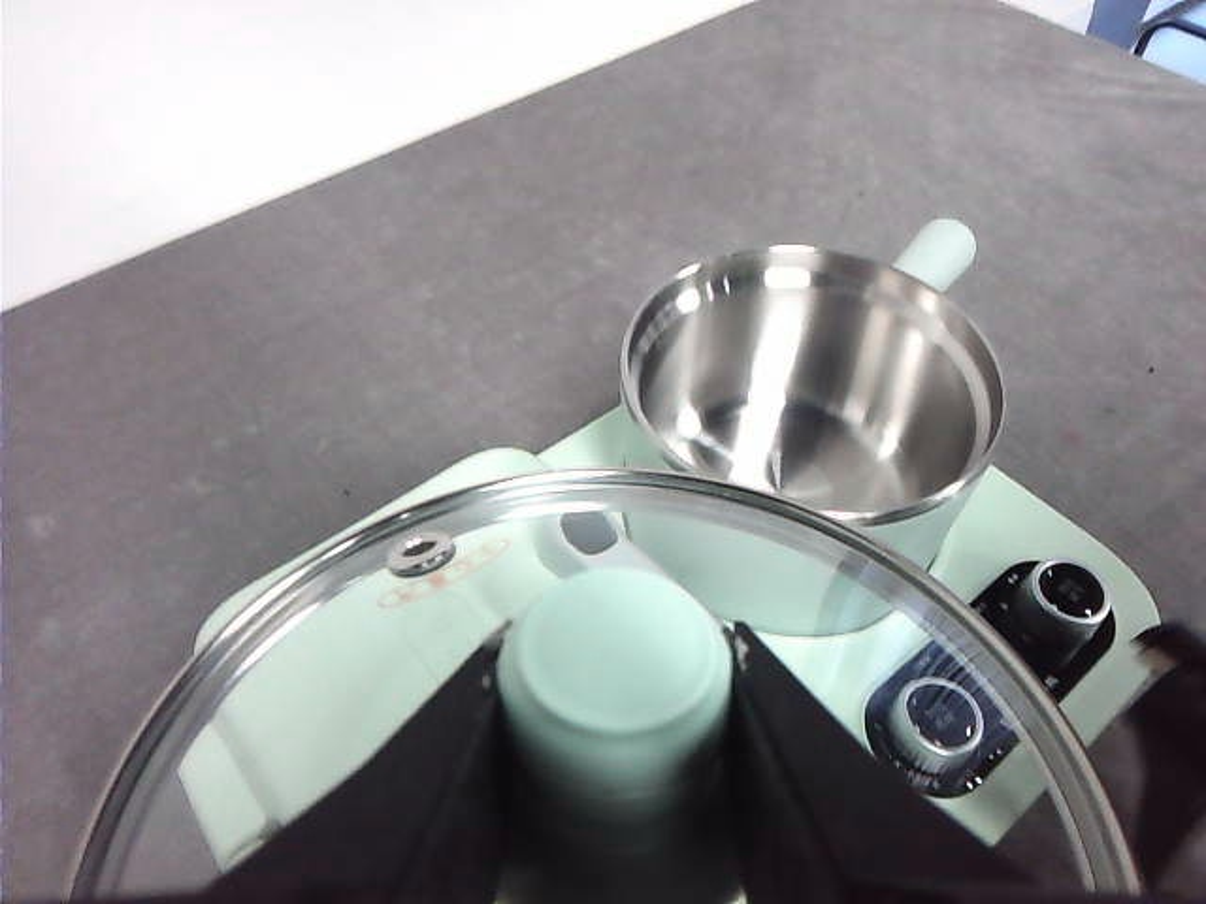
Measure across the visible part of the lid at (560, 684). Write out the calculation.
Physical span ≈ 14.9 cm
Edges: (175, 682), (1042, 687)
Apparent span = √((1042 - 175)² + (687 - 682)²) = 867 px
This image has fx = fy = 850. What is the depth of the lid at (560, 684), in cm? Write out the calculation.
Distance from the camera = focal length × physical span / apparent span = 850 × 14.9 / 867 = 14.6 cm
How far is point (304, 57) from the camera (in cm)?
61.6
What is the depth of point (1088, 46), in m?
0.824
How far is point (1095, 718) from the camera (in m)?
0.356
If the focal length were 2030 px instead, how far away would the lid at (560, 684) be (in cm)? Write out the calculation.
Distance from the camera = focal length × physical span / apparent span = 2030 × 14.9 / 867 = 34.9 cm
